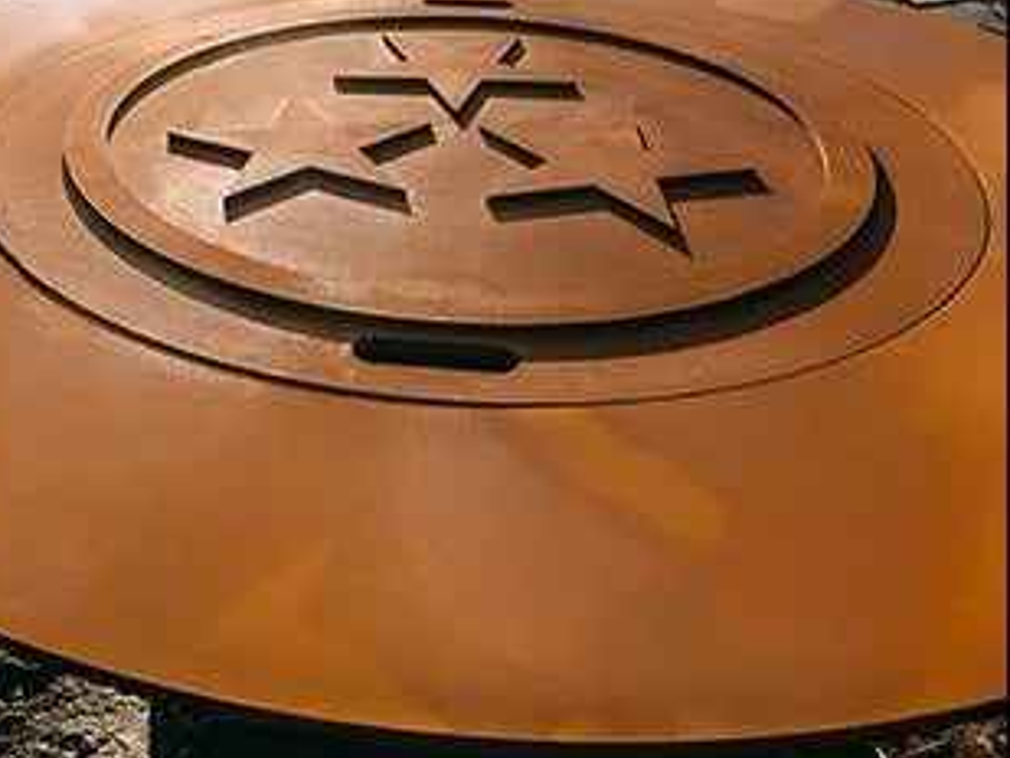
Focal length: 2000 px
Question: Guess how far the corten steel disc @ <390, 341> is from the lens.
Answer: 1178 millimetres

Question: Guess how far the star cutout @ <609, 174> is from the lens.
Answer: 1346 millimetres

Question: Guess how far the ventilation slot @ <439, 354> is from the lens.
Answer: 1182 millimetres

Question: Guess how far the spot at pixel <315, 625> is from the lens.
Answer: 988 millimetres

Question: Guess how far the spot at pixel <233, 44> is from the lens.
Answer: 1613 millimetres

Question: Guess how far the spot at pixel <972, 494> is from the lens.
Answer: 1053 millimetres

